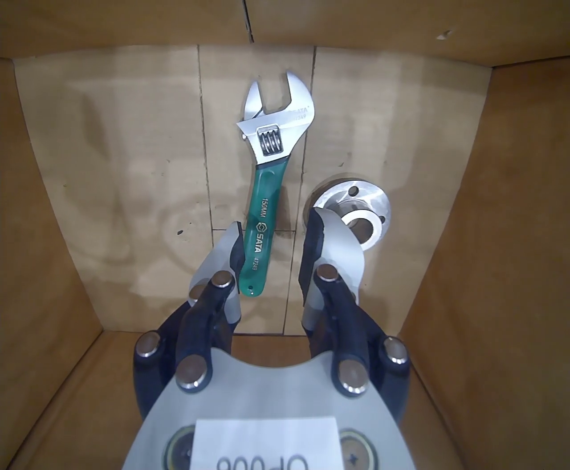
<question>Quick sanity check: the wrench at pixel (x=271, y=155) more than 63mm out from the camera? Return a boolean.</question>
<answer>True</answer>
<question>Can you estimate how far the wrench at pixel (x=271, y=155) is from the metal flange at pixel (x=356, y=209)? Answer in a sentence.</question>
<answer>A string stretched from the metal flange at pixel (x=356, y=209) to the wrench at pixel (x=271, y=155) would measure 63mm.</answer>
<question>What's the depth of pixel (x=298, y=419) in this frame? Answer in a sentence.</question>
<answer>The distance from the camera to pixel (x=298, y=419) comes out to 48mm.</answer>
<question>How far is the metal flange at pixel (x=356, y=209) from where the picture was taken? Answer in a sentence.</question>
<answer>From the lens, the metal flange at pixel (x=356, y=209) is about 132mm away.</answer>
<question>Is pixel (x=350, y=264) less than 50mm from the camera? Return a boolean.</question>
<answer>False</answer>
<question>Does pixel (x=112, y=425) sit beyond the 70mm mark from the camera? Return a boolean.</question>
<answer>True</answer>
